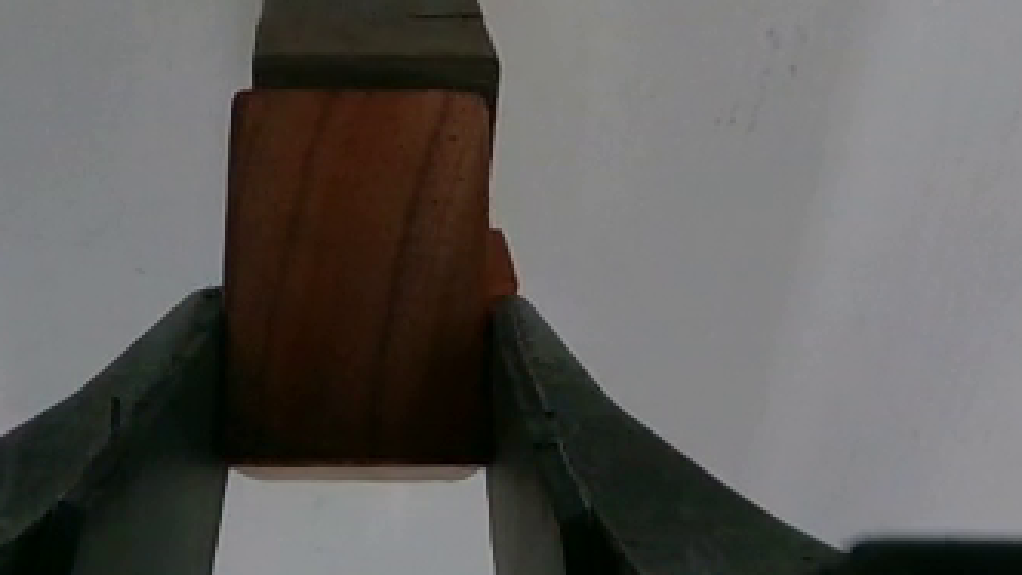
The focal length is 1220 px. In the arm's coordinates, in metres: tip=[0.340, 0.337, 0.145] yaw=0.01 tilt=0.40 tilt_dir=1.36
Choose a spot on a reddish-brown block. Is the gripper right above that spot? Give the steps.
Reddish-brown block: pixel (355, 247)
Spot straight below the gripper: (359, 315)
Error right in the picture ≈ -0.001 m
Error up in the picture ≈ 0.014 m
Picture right, in the arm's axes = (cos(yaw), sin(yaw)) = (cos(0.01), sin(0.01)) = (1.000, 0.010)
Picture up, in the arm's axes = (-sin(yaw), cos(yaw)) = (-0.010, 1.000)
Move = error right * picture right + error up * picture up = -0.001 * (1.000, 0.010) + 0.014 * (-0.010, 1.000) = (-0.001, 0.014) m
Goal = tip + move = (0.340, 0.337) + (-0.001, 0.014) = (0.339, 0.351) m
Length of the move = sqrt((-0.001)^2 + 0.014^2) = 0.014 m
Lined up (within 0.02 m)? 0.014 < 0.02, so yes
